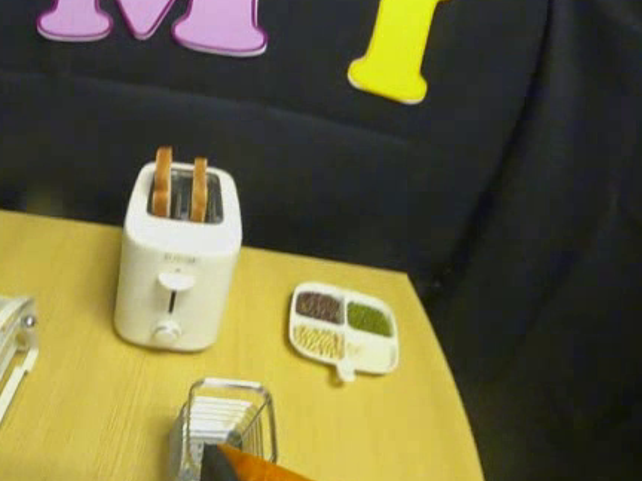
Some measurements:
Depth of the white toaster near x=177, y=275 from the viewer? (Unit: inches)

17.6

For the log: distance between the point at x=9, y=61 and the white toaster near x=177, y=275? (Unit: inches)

18.5

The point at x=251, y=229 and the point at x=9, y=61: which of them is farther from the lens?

point at x=251, y=229

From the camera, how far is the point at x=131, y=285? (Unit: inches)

17.9

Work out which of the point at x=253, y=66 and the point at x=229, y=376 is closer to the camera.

point at x=229, y=376

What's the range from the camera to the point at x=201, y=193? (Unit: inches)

19.4

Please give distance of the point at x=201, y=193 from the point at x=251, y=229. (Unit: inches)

14.1

